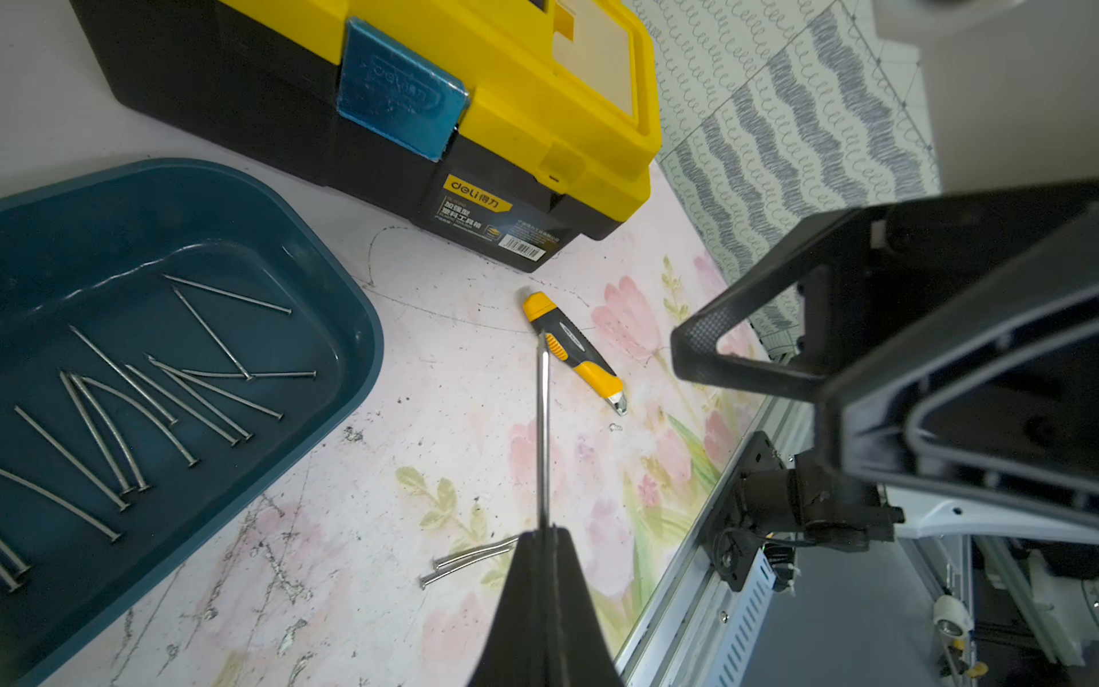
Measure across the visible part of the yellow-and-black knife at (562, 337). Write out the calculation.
True span ≈ 15.4 cm
Edge pixels: (525, 300), (626, 403)
Span in the image = √((626 − 525)² + (403 − 300)²) = 144 px
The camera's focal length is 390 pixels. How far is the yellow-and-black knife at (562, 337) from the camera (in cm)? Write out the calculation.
Distance = focal length × true span ÷ span in the image = 390 × 15.4 ÷ 144 = 41.7 cm
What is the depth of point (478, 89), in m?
0.225
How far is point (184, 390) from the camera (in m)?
0.231
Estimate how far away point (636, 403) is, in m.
0.437
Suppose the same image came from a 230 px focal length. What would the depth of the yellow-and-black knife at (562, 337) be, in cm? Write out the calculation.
Distance = focal length × true span ÷ span in the image = 230 × 15.4 ÷ 144 = 24.6 cm
